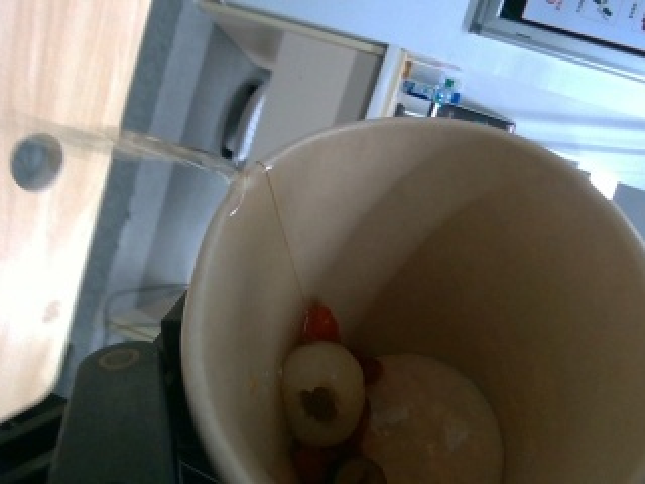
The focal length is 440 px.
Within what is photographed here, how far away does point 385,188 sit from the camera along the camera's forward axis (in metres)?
0.10

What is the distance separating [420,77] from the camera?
4.875 feet

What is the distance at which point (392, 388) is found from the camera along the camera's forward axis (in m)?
0.14

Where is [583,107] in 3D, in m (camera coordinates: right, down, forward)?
(0.852, -0.438, 1.351)

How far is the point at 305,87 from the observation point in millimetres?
1485

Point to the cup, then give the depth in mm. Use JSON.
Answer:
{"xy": [521, 251], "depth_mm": 94}

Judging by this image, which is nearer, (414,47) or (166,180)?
(414,47)

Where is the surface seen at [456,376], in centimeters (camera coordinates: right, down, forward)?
(4.6, 4.6, 14.5)

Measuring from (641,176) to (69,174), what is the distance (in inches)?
87.11

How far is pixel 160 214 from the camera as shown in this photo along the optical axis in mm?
1723

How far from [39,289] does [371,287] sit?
0.41m

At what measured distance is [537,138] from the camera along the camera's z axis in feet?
6.06

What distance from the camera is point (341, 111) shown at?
1463mm

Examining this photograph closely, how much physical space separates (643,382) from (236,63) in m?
2.04

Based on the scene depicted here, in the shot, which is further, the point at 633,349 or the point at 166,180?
the point at 166,180

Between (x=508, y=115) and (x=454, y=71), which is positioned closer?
(x=454, y=71)

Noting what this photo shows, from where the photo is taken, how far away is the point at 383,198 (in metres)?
0.10

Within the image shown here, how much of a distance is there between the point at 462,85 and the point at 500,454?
5.136 ft
